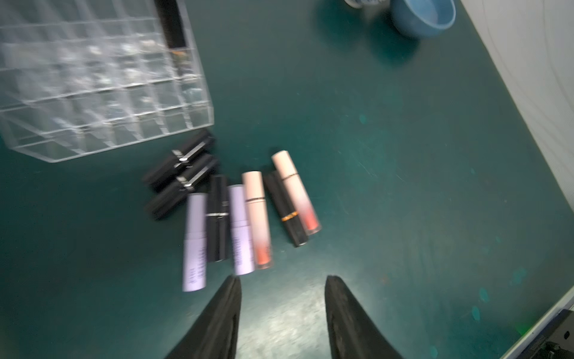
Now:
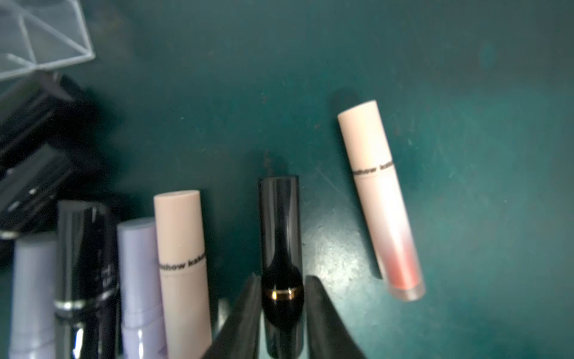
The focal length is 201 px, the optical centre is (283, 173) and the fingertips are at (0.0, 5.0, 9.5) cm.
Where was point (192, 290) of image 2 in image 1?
[262, 210]
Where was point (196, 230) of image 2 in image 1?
[261, 186]
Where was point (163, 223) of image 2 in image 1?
[249, 182]
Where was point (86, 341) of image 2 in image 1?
[221, 232]
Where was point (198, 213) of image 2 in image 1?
[261, 179]
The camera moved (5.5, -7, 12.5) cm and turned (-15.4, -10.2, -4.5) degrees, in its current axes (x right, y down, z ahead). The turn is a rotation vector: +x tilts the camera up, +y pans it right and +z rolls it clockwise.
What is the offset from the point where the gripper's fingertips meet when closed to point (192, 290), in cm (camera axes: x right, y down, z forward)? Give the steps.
In image 1: (262, 210)
Lens distortion: small
Corrected for the turn = (262, 210) rotated by (15.4, 10.2, 4.5) degrees = (297, 155)
Disparity in y = 155 − 290 = -135 px
Pixels from centre = 155 − 173 = -18 px
Depth = (focal length × move down − pixels from centre × move ahead) ÷ disparity = (201 × (-7) − (-18) × 12.5) ÷ (-135) = (-1407 − (-225)) ÷ (-135) = -1182 ÷ (-135) = 8.8 cm
Right of the camera ≈ -4.0 cm
Down from the camera ≈ 4.8 cm
From the fingertips = (right, down, depth) − fingertips = (-4.0, 4.8, 8.8) − (0.0, 5.0, 9.5) = (-4.0, -0.2, -0.7) cm
Between the fingers? maybe
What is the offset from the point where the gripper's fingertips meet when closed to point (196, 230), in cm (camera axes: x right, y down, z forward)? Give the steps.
In image 1: (261, 186)
Lens distortion: small
Corrected for the turn = (261, 186) rotated by (15.4, 10.2, 4.5) degrees = (298, 131)
Disparity in x = 298 − 196 = 102 px
Pixels from centre = 298 − 283 = 15 px
Depth = (focal length × move right − pixels from centre × move ahead) ÷ disparity = (201 × 5.5 − 15 × 12.5) ÷ 102 = (1105.5 − 187.5) ÷ 102 = 918 ÷ 102 = 9.0 cm
Right of the camera ≈ -3.9 cm
Down from the camera ≈ 2.4 cm
From the fingertips = (right, down, depth) − fingertips = (-3.9, 2.4, 9.0) − (0.0, 5.0, 9.5) = (-3.9, -2.6, -0.5) cm
Between the fingers? no
